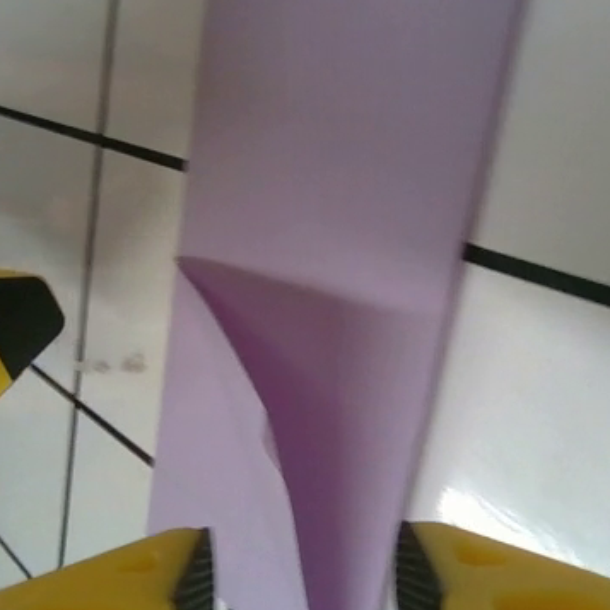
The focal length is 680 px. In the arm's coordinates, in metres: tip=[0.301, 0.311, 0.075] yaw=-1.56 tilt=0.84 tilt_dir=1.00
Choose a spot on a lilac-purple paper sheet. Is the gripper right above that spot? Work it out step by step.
Lilac-purple paper sheet: at (363, 21)
Where the gripper would land: (517, 463)
Error right in the image ≈ -0.034 m
Error up in the image ≈ 0.098 m
Image right, in the arm's axes = (cos(yaw), sin(yaw)) = (cos(-1.56), sin(-1.56)) = (0.011, -1.000)
Image up, in the arm's axes = (-sin(yaw), cos(yaw)) = (1.000, 0.011)
Move = error right * image right + error up * image up = -0.034 * (0.011, -1.000) + 0.098 * (1.000, 0.011) = (0.098, 0.035) m
Goal = tip + move = (0.301, 0.311) + (0.098, 0.035) = (0.399, 0.346) m
Length of the move = sqrt(0.098^2 + 0.035^2) = 0.104 m
Lined up (within 0.02 m)? 0.104 >= 0.02, so no
